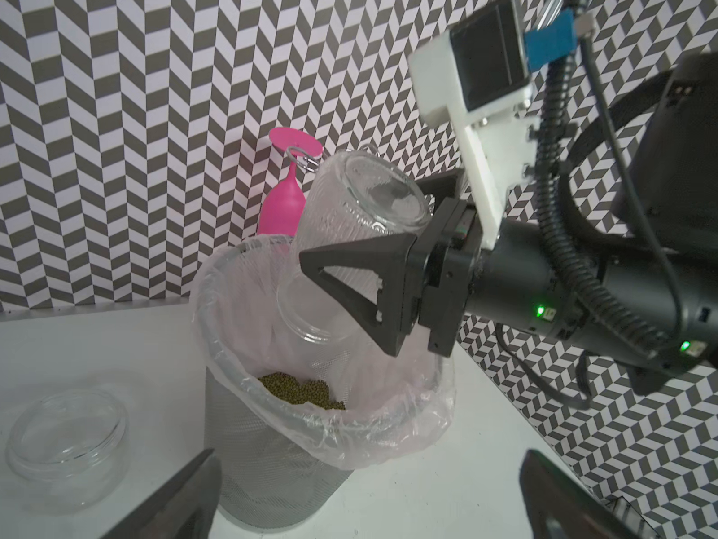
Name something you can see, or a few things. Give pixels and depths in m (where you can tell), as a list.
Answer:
- clear ribbed glass jar (356, 196)
- olive-green mung beans (300, 389): 0.425 m
- grey mesh bin (273, 477)

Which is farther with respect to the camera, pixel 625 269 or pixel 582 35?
pixel 625 269

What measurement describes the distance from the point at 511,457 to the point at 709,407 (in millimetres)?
330

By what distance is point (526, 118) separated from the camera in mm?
141

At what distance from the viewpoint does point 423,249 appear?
0.144 m

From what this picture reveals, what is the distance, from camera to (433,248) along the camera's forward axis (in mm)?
146

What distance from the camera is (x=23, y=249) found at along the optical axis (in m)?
0.409

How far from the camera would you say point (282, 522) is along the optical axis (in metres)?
0.342

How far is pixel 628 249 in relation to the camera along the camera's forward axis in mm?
144

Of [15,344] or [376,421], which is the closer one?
[376,421]

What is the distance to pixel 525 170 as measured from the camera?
0.497 ft

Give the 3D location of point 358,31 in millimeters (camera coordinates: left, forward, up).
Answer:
(1, 475, 336)

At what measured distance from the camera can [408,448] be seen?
212 millimetres

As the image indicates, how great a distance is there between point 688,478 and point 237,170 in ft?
3.059

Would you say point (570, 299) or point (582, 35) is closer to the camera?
point (582, 35)

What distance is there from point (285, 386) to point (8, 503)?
0.295m

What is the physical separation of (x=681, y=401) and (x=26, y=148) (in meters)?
1.044

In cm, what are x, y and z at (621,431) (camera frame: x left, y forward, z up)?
(-52.1, 59.3, -30.3)
